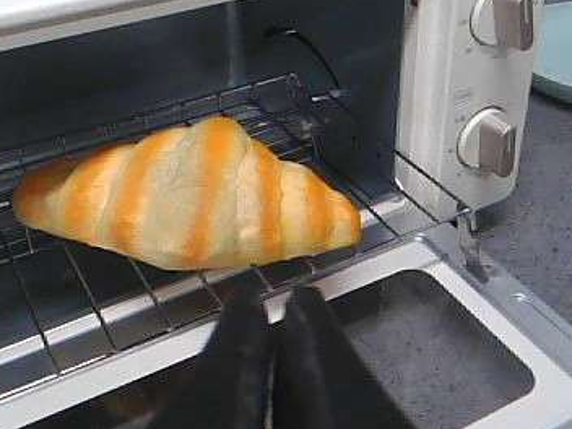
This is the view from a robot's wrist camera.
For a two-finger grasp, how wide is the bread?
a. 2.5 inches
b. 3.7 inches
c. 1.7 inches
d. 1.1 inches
a
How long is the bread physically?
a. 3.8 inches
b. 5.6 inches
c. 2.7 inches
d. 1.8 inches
b
